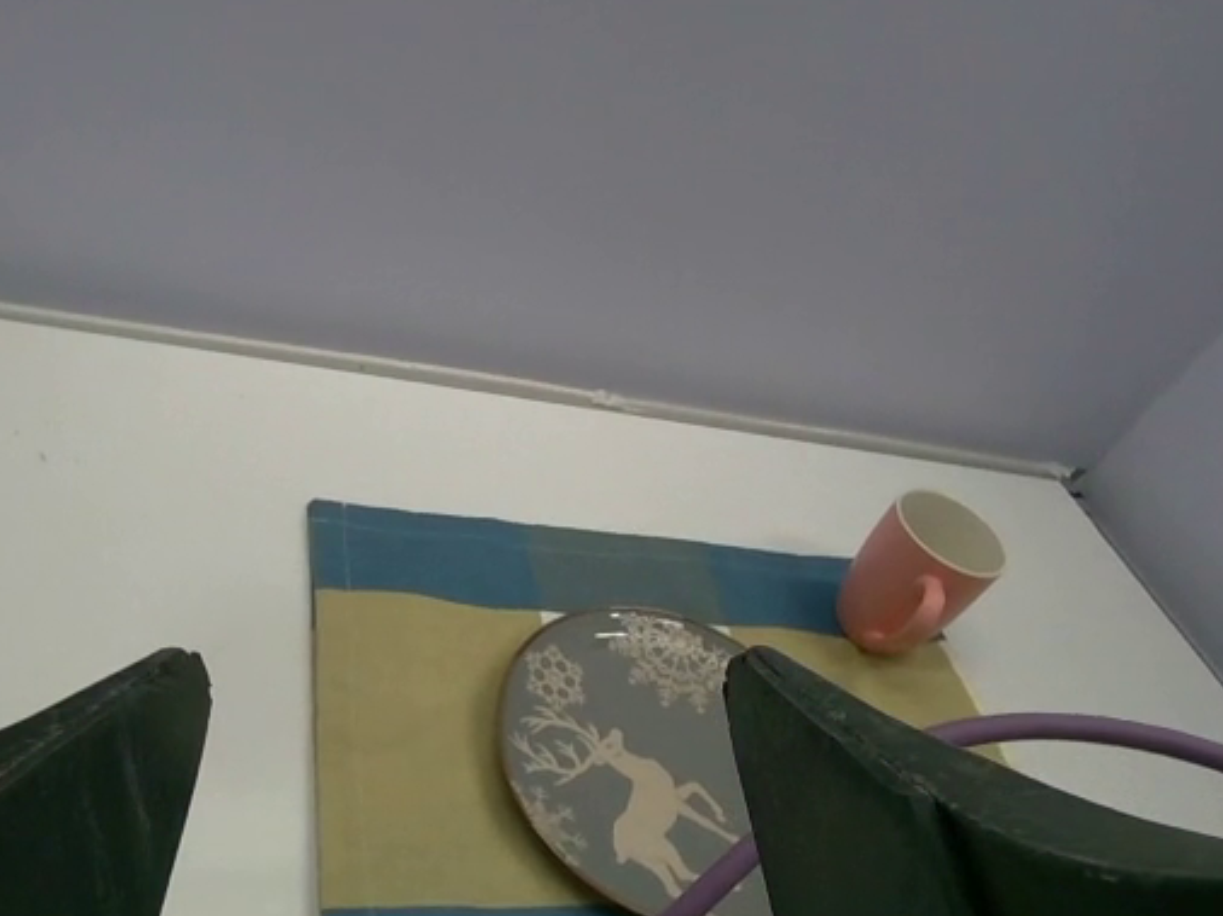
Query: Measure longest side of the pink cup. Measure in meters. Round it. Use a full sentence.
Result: The real-world length of the pink cup comes to approximately 0.12 meters.
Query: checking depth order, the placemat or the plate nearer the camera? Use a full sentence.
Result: From the camera's viewpoint, the closer of the placemat and the plate is the placemat.
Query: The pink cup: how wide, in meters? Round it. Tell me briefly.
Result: The width of the pink cup is 0.08 meters.
